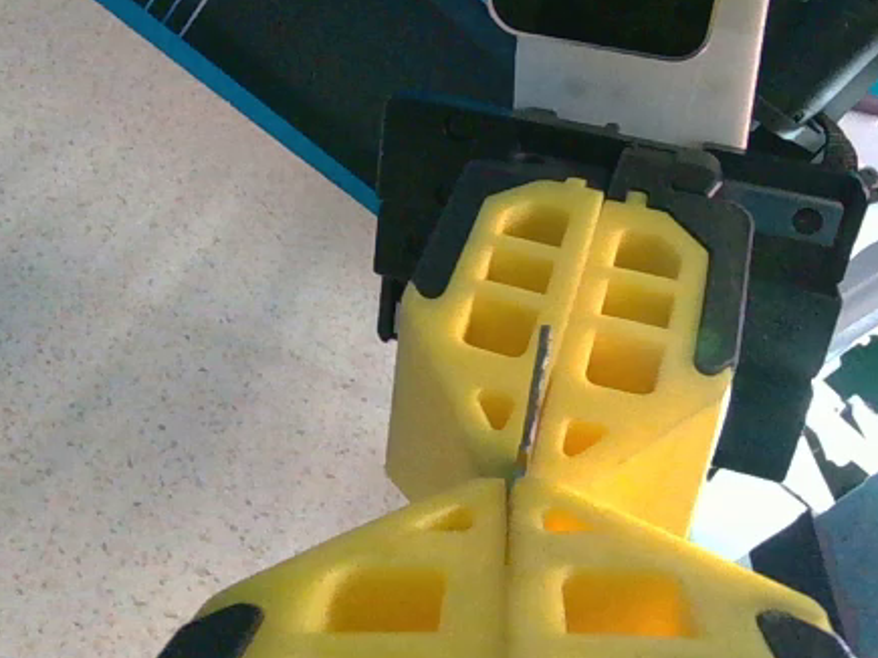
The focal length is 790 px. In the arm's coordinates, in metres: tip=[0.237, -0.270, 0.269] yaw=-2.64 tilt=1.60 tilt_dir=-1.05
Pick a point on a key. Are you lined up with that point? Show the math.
Key: at (535, 398)
Going straight down, the gripper lands: below the image
Error right in the image ≈ -0.003 m
Error up in the image ≈ 0.014 m
Image right, in the arm's axes = (cos(yaw), sin(yaw)) = (cos(-2.64), sin(-2.64)) = (-0.877, -0.481)
Image up, in the arm's axes = (-sin(yaw), cos(yaw)) = (0.481, -0.877)
Move = error right * image right + error up * image up = -0.003 * (-0.877, -0.481) + 0.014 * (0.481, -0.877) = (0.009, -0.011) m
Target = tip + move = (0.237, -0.270) + (0.009, -0.011) = (0.246, -0.281) m
Length of the move = sqrt(0.009^2 + (-0.011)^2) = 0.014 m
Lined up (within 0.02 m)? 0.014 < 0.02, so yes
